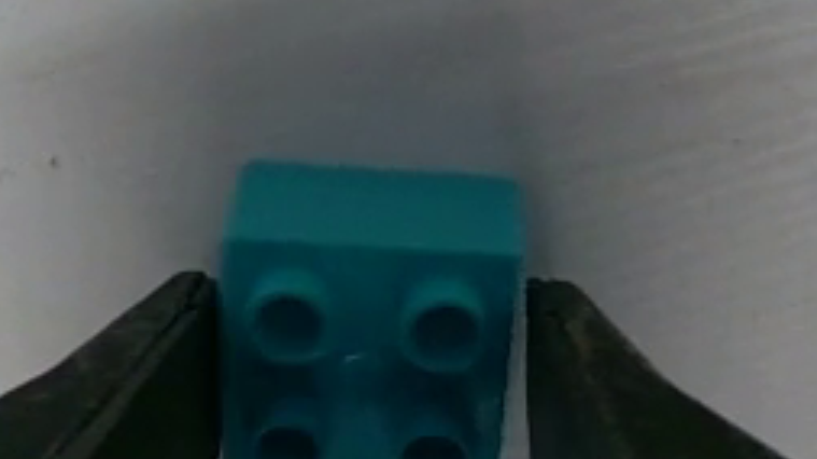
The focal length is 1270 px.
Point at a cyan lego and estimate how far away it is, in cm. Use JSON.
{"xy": [366, 279], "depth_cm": 13.5}
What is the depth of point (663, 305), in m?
0.155
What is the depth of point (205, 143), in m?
0.147
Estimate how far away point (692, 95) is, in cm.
14.4
